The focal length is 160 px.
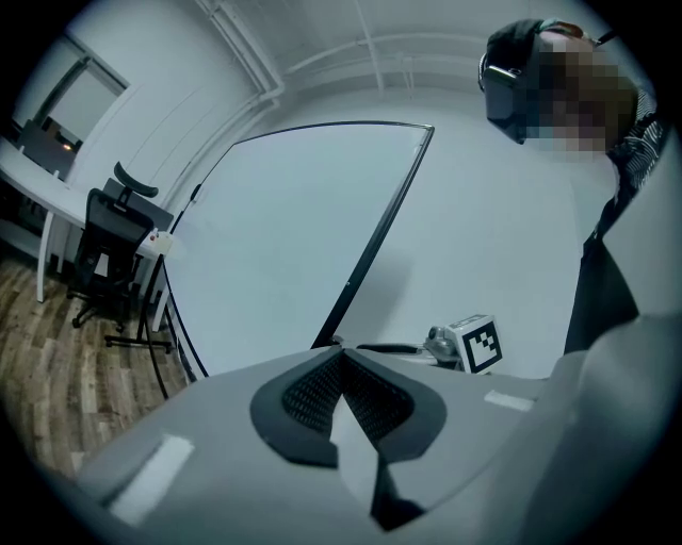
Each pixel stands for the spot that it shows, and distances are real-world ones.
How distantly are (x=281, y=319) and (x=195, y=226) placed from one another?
74.1 centimetres

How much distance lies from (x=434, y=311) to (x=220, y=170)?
135.0 centimetres

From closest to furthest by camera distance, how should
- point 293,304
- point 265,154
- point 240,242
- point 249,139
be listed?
point 293,304 < point 240,242 < point 265,154 < point 249,139

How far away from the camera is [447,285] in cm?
58.7

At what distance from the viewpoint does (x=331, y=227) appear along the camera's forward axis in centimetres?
37.8

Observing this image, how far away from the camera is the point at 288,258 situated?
1.271 ft

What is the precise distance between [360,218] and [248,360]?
17.44 inches

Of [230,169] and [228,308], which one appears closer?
[228,308]

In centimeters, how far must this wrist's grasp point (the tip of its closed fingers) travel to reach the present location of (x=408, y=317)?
57.1

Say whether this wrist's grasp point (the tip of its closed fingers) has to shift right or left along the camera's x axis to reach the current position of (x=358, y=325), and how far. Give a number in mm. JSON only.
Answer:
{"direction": "right", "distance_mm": 63}

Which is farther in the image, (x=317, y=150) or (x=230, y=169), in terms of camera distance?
(x=230, y=169)

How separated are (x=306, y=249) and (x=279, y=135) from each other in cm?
69.2

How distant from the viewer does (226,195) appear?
1.958 ft

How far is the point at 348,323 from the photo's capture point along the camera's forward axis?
0.668 meters

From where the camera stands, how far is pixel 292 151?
0.532 m

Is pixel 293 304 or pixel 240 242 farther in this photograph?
pixel 240 242

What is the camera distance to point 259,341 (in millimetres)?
346

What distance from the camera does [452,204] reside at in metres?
0.666

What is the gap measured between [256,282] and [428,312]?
2.020 ft

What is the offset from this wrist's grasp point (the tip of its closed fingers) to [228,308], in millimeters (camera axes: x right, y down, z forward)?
(-334, 53, 293)

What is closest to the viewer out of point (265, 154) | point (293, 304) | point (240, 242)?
point (293, 304)

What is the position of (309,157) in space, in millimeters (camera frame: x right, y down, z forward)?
(-113, -403, 489)

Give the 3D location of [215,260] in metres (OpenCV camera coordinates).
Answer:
(-0.445, -0.040, 0.484)

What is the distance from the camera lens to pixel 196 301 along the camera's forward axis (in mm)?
462

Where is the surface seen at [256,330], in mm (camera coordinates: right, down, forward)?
(-210, 146, 356)

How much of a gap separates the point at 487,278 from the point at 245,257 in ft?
2.960

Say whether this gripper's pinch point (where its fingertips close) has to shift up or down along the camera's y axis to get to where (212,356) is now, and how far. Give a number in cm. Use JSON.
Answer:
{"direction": "down", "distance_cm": 20.3}
